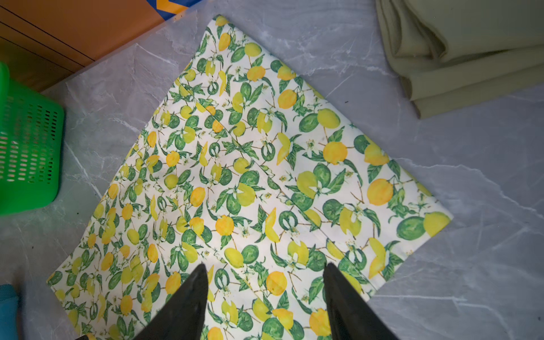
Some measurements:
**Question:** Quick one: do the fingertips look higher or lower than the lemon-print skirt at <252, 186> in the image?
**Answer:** Lower

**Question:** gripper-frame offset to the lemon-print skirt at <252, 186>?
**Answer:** 1.7cm to the left; 2.9cm down; 12.3cm forward

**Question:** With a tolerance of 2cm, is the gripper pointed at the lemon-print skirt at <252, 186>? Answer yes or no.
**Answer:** No

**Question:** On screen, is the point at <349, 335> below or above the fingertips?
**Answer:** Below

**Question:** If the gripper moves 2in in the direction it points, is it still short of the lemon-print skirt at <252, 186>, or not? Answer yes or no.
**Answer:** Yes

